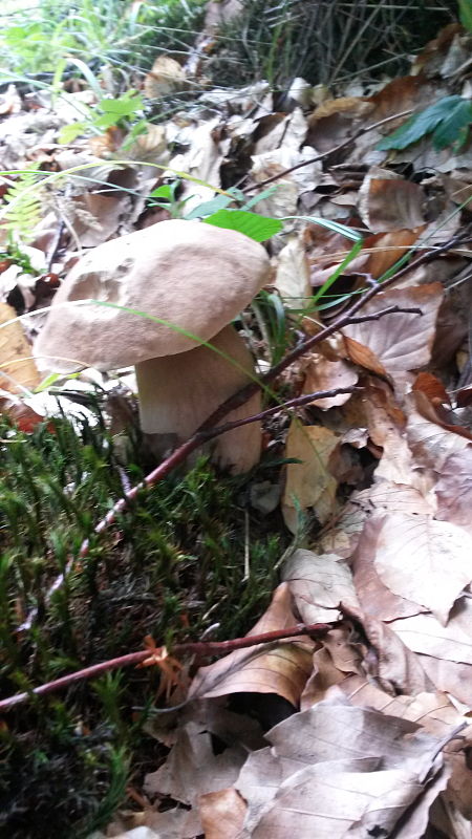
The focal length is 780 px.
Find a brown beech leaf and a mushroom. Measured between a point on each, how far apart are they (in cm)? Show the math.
Brown beech leaf: at (261, 661), depth ≈ 34.2 cm
Mushroom: at (171, 344), depth ≈ 36.1 cm
Difference across the image ≈ 14.6 cm
Depth difference = 36.1 − 34.2 = 1.9 cm
Distance = √(difference across the image² + depth difference²) = √(14.6² + 1.9²) = 14.7 cm
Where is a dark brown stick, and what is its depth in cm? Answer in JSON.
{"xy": [326, 152], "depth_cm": 67.5}
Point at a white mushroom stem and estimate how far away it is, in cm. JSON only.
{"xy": [200, 395], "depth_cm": 42.2}
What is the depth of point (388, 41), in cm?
70.1
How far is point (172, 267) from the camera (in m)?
0.371
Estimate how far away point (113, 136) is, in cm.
83.4
